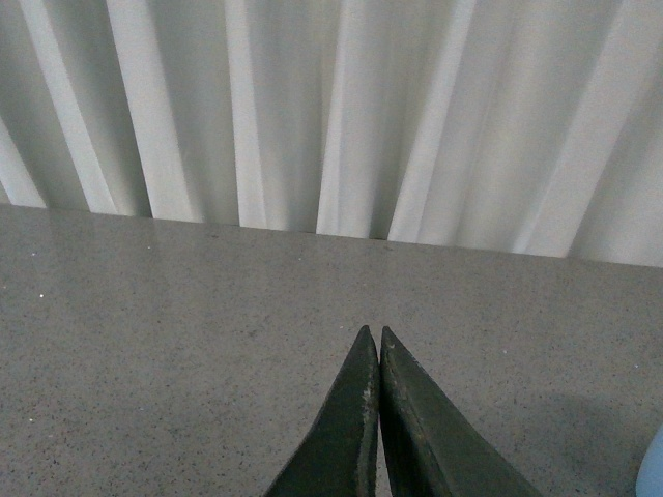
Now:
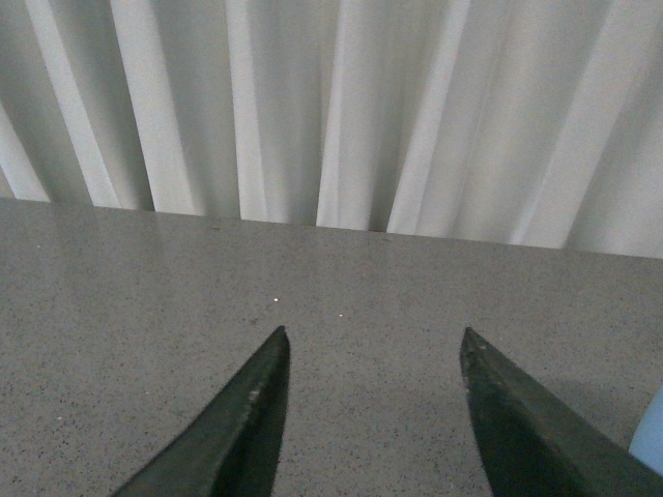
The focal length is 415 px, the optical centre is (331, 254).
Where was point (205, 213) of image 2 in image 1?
[203, 220]
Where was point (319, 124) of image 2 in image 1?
[319, 130]
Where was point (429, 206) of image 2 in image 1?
[431, 214]
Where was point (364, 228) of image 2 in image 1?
[365, 236]
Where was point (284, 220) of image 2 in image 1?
[283, 227]
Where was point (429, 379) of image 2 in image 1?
hidden
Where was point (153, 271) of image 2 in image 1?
[150, 280]
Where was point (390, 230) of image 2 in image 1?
[391, 238]
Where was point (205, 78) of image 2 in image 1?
[203, 83]
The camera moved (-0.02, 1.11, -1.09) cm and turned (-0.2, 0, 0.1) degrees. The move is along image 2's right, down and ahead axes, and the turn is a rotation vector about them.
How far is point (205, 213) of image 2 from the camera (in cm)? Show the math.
Same point in image 1: (203, 220)
Lens distortion: small
Without the rotation = (203, 220) rotated by (0.2, 0, -0.1) degrees = (203, 219)
Disparity in y = 219 - 213 = 6 px, too small to triangulate
Estimated depth ~ 73.1 cm
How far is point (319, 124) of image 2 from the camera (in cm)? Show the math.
Same point in image 1: (319, 130)
Lens distortion: small
Without the rotation = (319, 130) rotated by (0.2, 0, -0.1) degrees = (319, 128)
Disparity in y = 128 - 124 = 4 px, too small to triangulate
Estimated depth ~ 63.4 cm
